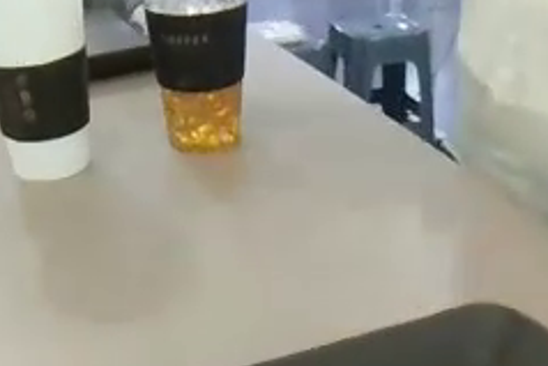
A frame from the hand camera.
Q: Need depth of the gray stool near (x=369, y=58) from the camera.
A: Roughly 2.417m.
